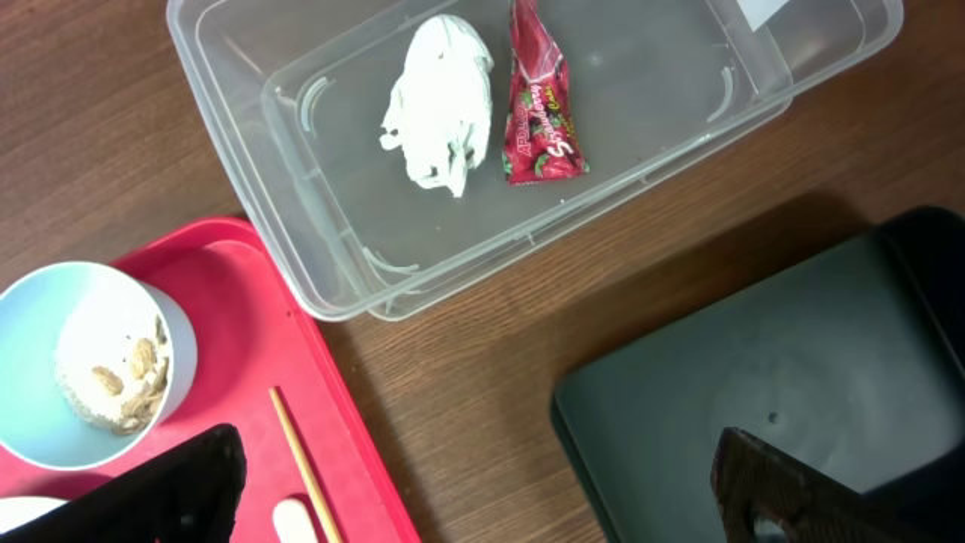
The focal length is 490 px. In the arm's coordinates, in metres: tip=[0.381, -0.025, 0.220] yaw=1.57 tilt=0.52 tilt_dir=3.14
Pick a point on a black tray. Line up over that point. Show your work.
Black tray: pixel (799, 379)
Spot straight below the gripper: (479, 353)
Offset right in the picture ≈ 0.208 m
Offset up in the picture ≈ -0.016 m
Picture right, in the arm's axes = (cos(yaw), sin(yaw)) = (cos(1.57), sin(1.57)) = (0.001, 1.000)
Picture up, in the arm's axes = (-sin(yaw), cos(yaw)) = (-1.000, 0.001)
Move = offset right * picture right + offset up * picture up = 0.208 * (0.001, 1.000) + (-0.016) * (-1.000, 0.001) = (0.016, 0.208) m
Target = tip + move = (0.381, -0.025) + (0.016, 0.208) = (0.397, 0.183) m
Distance to move = sqrt(0.016^2 + 0.208^2) = 0.209 m
Lined up before moving (within 0.02 m)? 0.209 >= 0.02, so no
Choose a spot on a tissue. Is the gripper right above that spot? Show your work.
Tissue: pixel (439, 103)
Spot straight below the gripper: (479, 353)
Offset right in the picture ≈ -0.025 m
Offset up in the picture ≈ 0.155 m
Picture right, in the arm's axes = (cos(yaw), sin(yaw)) = (cos(1.57), sin(1.57)) = (0.001, 1.000)
Picture up, in the arm's axes = (-sin(yaw), cos(yaw)) = (-1.000, 0.001)
Move = offset right * picture right + offset up * picture up = -0.025 * (0.001, 1.000) + 0.155 * (-1.000, 0.001) = (-0.155, -0.025) m
Target = tip + move = (0.381, -0.025) + (-0.155, -0.025) = (0.226, -0.050) m
Distance to move = sqrt((-0.155)^2 + (-0.025)^2) = 0.157 m
Lined up (within 0.02 m)? 0.157 >= 0.02, so no
